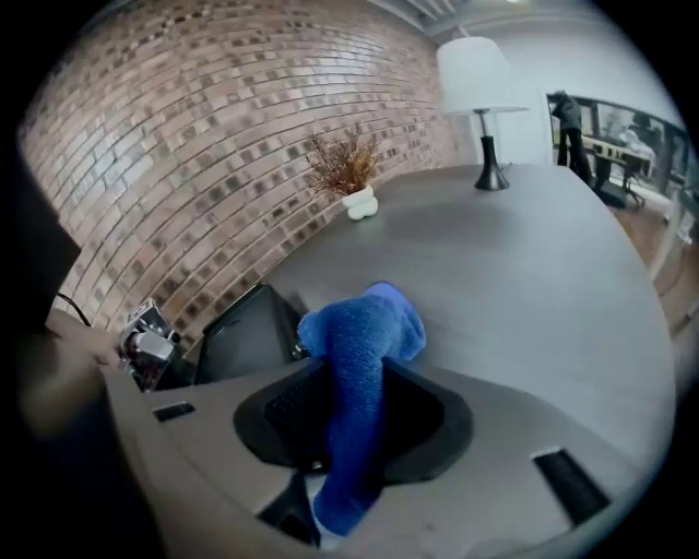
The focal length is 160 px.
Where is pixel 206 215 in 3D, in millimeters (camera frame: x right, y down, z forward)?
(-481, -205, 426)

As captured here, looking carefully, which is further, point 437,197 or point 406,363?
point 437,197

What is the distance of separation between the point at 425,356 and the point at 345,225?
0.45m

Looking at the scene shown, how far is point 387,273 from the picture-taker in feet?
0.86

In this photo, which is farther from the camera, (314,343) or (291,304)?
(291,304)

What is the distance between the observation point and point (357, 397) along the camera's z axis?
0.295ft

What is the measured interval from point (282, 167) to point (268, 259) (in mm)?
364

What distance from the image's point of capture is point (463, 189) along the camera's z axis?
1.242 feet

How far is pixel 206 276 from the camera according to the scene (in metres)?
0.47

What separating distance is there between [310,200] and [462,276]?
2.116ft

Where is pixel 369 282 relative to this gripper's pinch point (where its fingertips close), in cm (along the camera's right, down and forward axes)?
(3.7, -4.4, 16.0)

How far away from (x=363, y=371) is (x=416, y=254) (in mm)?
223

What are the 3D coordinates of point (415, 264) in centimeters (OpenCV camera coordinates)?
(10.2, -1.9, 24.9)

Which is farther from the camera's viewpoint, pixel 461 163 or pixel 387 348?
pixel 461 163

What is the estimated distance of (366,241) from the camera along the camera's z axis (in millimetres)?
371

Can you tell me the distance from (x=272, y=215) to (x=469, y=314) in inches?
25.85

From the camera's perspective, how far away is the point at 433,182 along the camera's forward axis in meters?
0.51

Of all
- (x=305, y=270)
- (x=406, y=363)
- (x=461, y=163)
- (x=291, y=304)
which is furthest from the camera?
(x=461, y=163)

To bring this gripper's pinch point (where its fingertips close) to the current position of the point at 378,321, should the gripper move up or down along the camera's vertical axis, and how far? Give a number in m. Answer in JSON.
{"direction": "up", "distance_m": 0.024}

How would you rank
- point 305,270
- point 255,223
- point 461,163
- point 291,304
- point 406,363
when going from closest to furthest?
point 406,363, point 291,304, point 305,270, point 255,223, point 461,163

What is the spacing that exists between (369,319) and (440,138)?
198.1cm

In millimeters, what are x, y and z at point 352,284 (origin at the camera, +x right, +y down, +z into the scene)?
(2, 13, 282)

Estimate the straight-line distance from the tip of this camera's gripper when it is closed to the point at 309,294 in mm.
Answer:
222

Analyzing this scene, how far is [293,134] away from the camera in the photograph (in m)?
0.52

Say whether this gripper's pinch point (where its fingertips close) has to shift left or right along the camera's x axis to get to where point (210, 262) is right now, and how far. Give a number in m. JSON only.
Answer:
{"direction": "left", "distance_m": 0.484}

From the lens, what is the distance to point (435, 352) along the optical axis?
0.478 ft

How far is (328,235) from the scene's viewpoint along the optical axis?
0.51 meters
